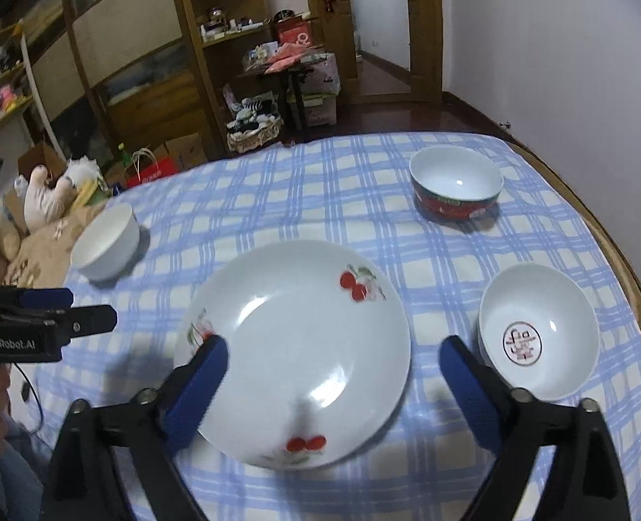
1. Estimate how far from the lens the cherry plate at (298, 348) is. Roughly is fine. Write numbers in words.
twenty-two centimetres
2. Find which of point (466, 288) and point (388, 332) lies farther from the camera.
point (466, 288)
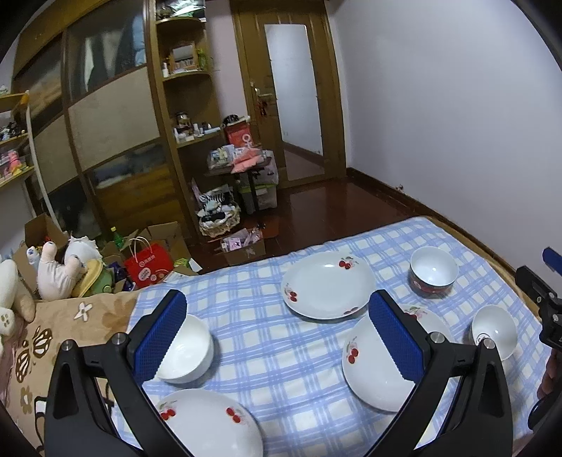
3. Estimate how far from the lens the plain white bowl at (184, 348) is. Roughly is fine. Write numbers in words.
thirty-four centimetres
4. Find which of point (452, 176) and point (264, 131) lies farther from the camera.
point (264, 131)
